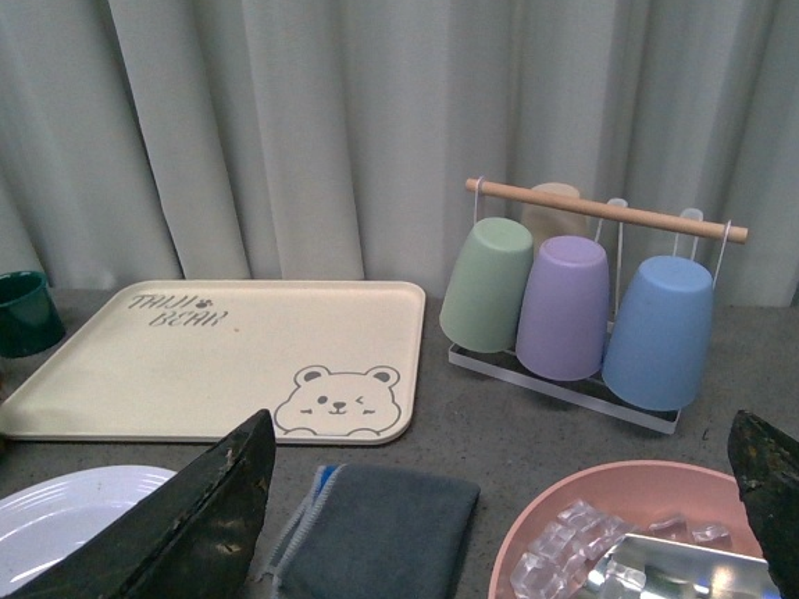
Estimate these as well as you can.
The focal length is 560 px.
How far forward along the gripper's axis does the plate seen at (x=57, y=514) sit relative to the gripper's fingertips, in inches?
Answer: 7 inches
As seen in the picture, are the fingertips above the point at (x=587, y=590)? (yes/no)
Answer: yes
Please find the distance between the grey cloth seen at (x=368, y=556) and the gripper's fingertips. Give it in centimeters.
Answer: 31 centimeters
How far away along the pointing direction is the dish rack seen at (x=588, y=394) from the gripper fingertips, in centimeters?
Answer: 32 centimeters
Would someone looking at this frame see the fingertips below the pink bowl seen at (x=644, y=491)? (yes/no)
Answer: no
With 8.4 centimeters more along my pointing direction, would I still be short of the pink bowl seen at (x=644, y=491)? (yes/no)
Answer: yes
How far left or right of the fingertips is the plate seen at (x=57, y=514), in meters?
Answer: 0.28 meters to the left
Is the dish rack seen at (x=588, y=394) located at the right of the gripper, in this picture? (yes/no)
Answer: yes
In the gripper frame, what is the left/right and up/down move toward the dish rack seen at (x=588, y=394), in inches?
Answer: 5 inches to the right and 10 inches down
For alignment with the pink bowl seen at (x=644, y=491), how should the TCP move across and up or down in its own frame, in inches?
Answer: 4 inches to the right and 8 inches down
